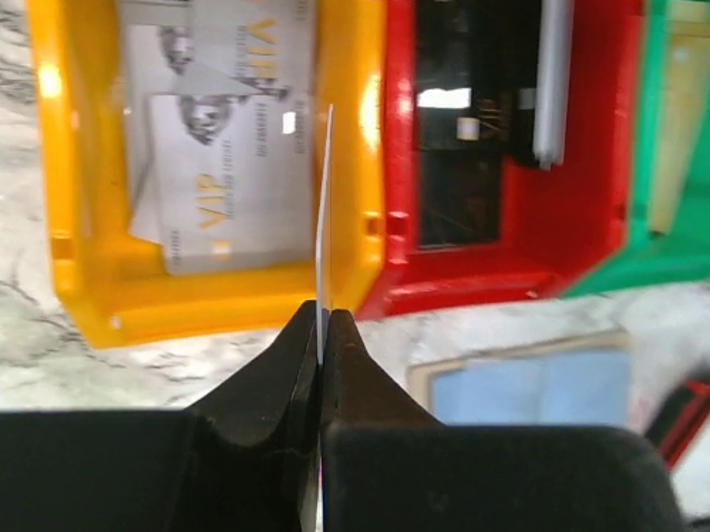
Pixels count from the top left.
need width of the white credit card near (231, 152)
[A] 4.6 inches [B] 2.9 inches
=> [B] 2.9 inches
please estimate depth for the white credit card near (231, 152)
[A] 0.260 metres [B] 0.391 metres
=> [A] 0.260 metres
